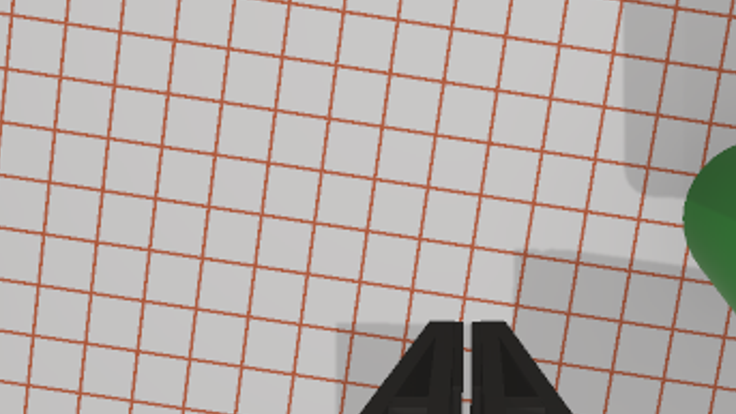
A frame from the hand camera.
The spot at pixel x=561, y=166 appears at a camera distance of 15.7 cm.
To grasp the spot at pixel x=561, y=166, the jaws have to slide right.
